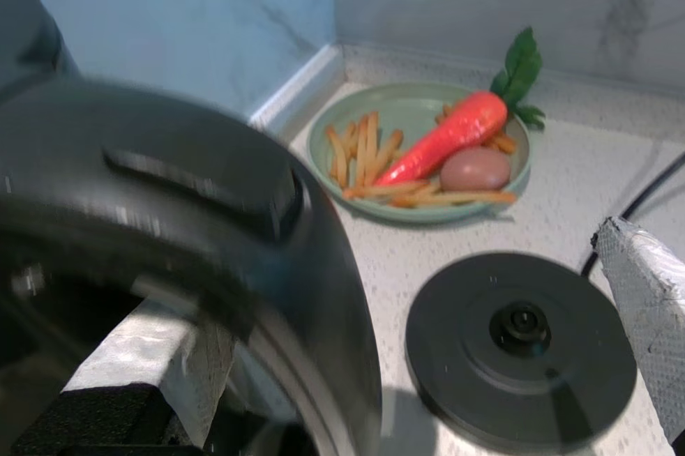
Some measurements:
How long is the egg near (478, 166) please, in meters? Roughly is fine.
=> 0.05 m.
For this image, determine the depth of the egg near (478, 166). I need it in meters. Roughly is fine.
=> 0.35 m.
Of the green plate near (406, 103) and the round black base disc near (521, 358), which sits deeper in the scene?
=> The green plate.
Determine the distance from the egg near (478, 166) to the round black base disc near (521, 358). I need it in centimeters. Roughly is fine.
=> 16 cm.
